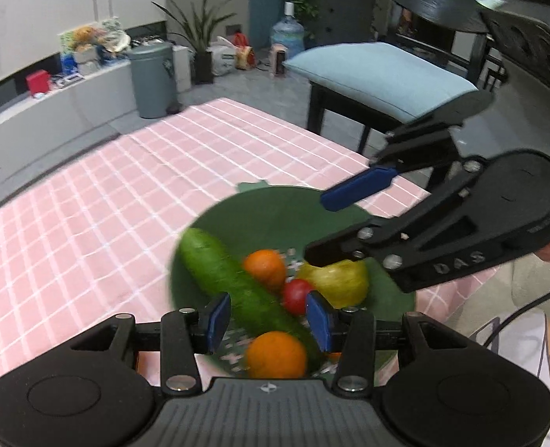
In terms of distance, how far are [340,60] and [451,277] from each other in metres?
0.631

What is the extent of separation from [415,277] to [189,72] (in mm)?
1888

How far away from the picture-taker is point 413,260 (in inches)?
4.29

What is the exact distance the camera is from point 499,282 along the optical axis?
0.322m

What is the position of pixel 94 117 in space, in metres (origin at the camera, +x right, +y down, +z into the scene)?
(-0.982, -0.585, 1.304)

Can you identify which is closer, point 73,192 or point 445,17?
point 73,192

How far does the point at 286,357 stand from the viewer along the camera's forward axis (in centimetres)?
17.9

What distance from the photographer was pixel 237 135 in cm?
50.2

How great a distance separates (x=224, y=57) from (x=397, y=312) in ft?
6.937

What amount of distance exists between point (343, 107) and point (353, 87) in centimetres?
10.5

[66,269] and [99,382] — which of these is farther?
[66,269]

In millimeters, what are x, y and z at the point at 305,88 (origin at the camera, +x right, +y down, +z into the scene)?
(209, -909, 1823)

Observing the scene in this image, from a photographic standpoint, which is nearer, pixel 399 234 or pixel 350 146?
pixel 399 234

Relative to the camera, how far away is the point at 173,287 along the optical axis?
19.7cm

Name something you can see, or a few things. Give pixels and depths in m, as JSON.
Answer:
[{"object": "yellow-green fruit", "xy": [339, 282], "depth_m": 0.234}, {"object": "cucumber", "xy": [235, 280], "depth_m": 0.213}, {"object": "green colander", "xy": [278, 209], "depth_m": 0.294}, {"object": "blue cushion", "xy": [380, 74], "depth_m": 0.537}, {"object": "red tomato", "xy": [296, 295], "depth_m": 0.227}]

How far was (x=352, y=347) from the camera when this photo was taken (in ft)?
0.264

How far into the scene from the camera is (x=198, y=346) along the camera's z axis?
10.4cm

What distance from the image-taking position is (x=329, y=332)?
0.356 ft
